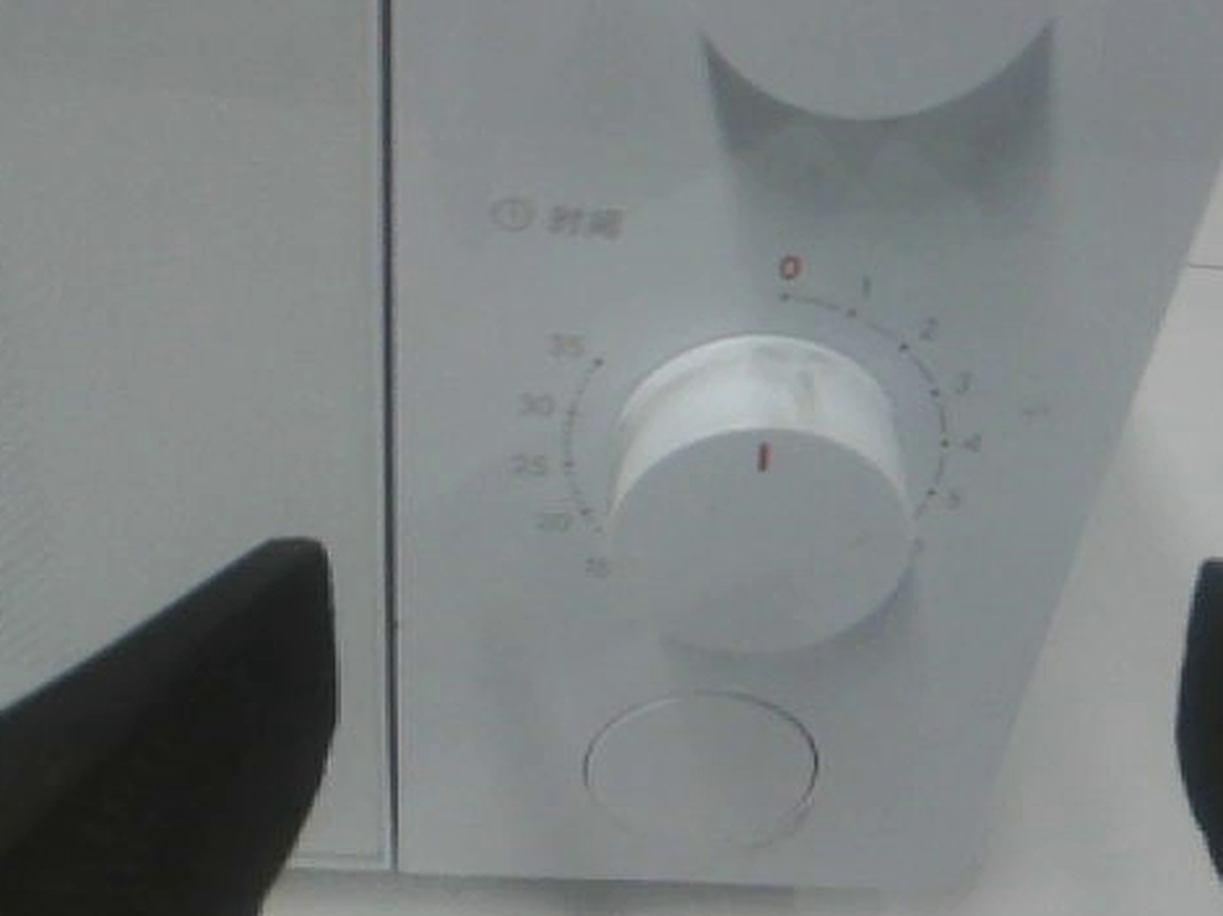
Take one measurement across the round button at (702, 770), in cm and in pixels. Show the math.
Actual size ≈ 3.4 cm
Edges: (587, 761), (815, 779)
Apparent size = √((815 - 587)² + (779 - 761)²) = 229 px
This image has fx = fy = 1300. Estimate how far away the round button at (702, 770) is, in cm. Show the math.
Depth = focal length × actual size / apparent size = 1300 × 3.4 / 229 = 19.3 cm
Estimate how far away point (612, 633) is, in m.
0.179
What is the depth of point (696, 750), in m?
0.191
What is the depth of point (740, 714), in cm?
18.8
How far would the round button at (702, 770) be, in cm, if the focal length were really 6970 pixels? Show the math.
Depth = focal length × actual size / apparent size = 6970 × 3.4 / 229 = 103.5 cm
